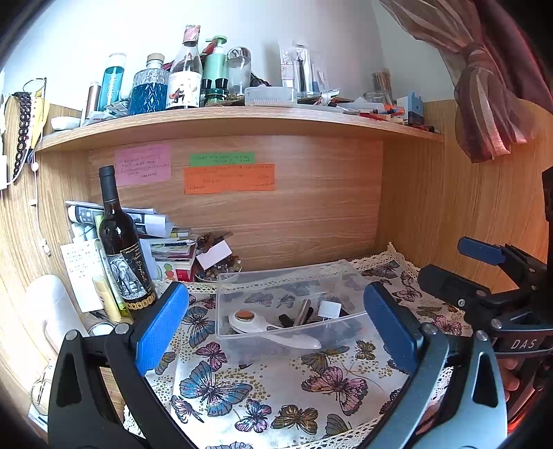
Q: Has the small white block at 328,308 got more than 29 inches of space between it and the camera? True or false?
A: false
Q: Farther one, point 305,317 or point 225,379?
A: point 305,317
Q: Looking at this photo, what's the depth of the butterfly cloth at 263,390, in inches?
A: 8.4
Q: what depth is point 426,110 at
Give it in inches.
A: 13.6
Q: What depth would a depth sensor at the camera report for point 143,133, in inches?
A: 10.5
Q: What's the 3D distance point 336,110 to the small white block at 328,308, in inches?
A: 12.2
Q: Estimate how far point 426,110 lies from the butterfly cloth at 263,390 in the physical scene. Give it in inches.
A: 24.1
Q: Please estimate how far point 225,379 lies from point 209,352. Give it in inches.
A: 2.2
